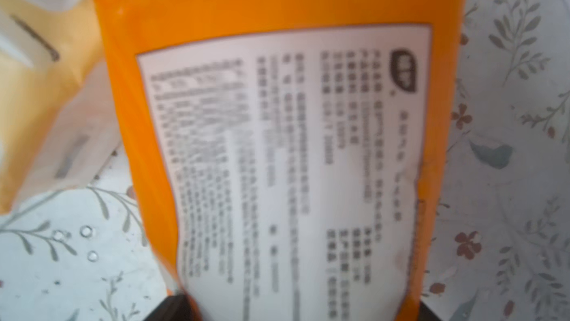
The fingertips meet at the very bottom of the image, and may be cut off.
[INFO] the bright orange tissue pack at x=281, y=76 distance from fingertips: 7.6 cm
